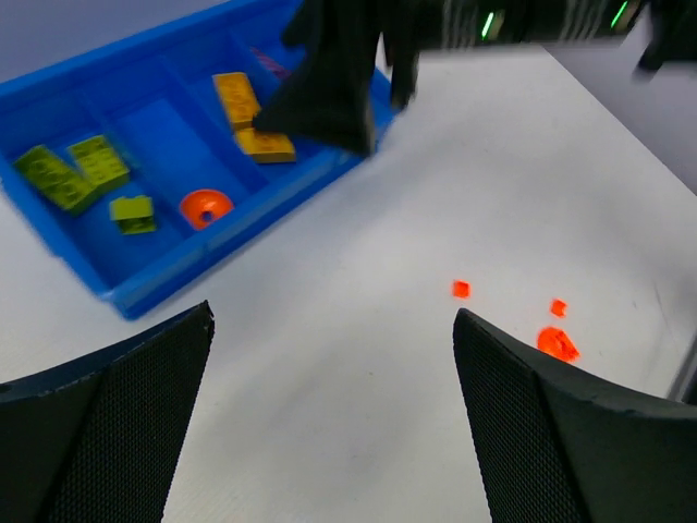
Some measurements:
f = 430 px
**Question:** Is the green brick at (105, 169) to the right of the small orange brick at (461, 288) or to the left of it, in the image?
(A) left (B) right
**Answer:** (A) left

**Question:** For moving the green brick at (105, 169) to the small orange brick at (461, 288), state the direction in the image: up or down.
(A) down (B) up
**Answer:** (A) down

